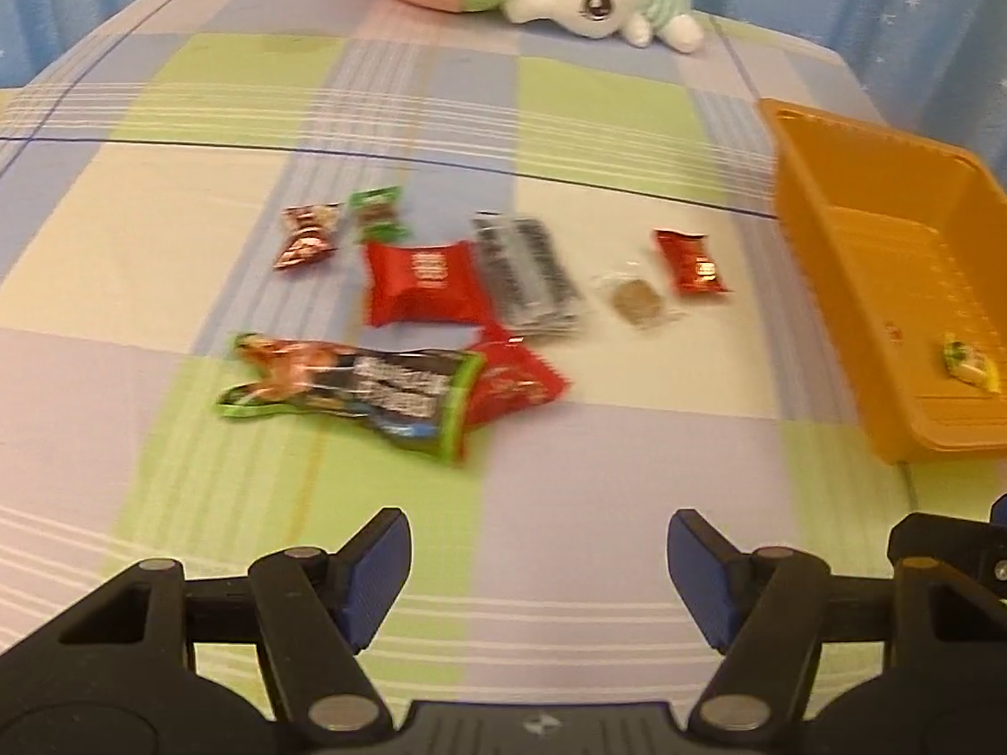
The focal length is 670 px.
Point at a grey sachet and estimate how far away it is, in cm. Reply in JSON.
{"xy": [529, 277], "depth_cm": 33.2}
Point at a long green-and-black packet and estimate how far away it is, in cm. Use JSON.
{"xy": [353, 394], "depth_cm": 26.4}
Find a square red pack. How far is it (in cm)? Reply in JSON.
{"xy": [420, 282], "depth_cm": 31.3}
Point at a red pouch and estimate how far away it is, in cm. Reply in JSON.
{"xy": [514, 385], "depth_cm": 28.6}
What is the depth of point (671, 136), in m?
0.486
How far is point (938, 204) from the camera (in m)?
0.461
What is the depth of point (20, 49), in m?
0.786
